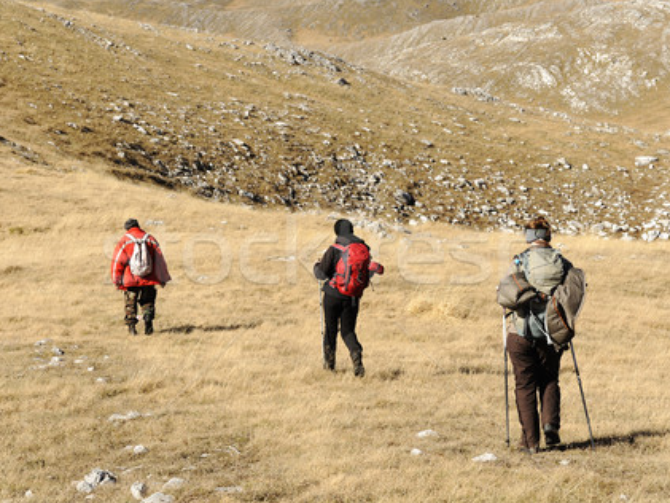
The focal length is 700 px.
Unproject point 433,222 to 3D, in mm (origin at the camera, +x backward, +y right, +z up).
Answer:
(-37160, 5235, 1564)

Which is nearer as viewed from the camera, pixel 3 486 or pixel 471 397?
pixel 3 486

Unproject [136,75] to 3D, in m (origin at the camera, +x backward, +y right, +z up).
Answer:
(-48.81, -13.98, 12.36)

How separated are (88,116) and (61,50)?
1273 centimetres

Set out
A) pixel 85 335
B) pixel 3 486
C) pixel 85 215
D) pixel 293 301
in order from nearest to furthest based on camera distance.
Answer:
pixel 3 486 → pixel 85 335 → pixel 293 301 → pixel 85 215

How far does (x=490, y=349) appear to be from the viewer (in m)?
15.1

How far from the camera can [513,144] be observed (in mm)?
49451

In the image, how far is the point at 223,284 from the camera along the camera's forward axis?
20.4m

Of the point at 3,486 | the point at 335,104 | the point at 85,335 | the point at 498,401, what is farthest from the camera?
the point at 335,104

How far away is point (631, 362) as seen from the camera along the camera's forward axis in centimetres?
1463

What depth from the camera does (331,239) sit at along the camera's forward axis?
26.8 meters

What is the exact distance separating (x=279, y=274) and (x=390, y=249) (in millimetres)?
6183

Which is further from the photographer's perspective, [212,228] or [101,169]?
[101,169]

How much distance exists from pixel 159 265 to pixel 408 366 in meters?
5.75

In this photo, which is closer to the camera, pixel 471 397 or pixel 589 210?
pixel 471 397

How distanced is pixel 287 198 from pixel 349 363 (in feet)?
84.0

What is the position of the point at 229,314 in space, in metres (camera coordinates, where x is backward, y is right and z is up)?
(-17.10, -2.58, -1.54)

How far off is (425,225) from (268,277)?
52.6 ft

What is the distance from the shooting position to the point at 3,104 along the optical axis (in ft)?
132

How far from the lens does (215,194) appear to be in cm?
3628

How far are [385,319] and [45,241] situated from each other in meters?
13.4

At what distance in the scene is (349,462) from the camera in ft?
24.1

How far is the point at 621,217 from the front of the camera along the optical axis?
132ft
